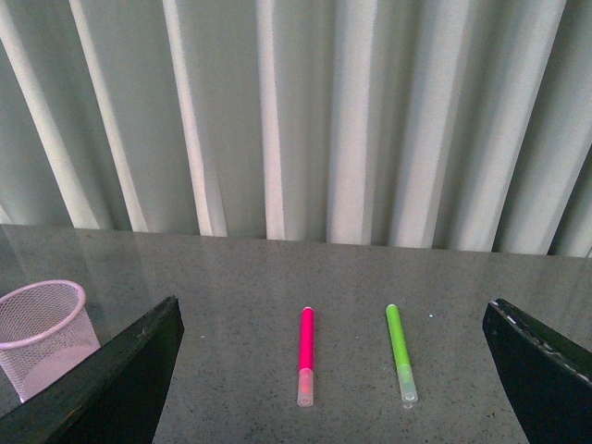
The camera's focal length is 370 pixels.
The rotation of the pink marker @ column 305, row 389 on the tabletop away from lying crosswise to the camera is 88°.
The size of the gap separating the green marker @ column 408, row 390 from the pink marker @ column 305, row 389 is 0.090 m.
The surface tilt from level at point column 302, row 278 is 0°.
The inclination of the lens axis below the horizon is 28°.
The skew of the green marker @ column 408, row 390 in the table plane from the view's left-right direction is 86°.
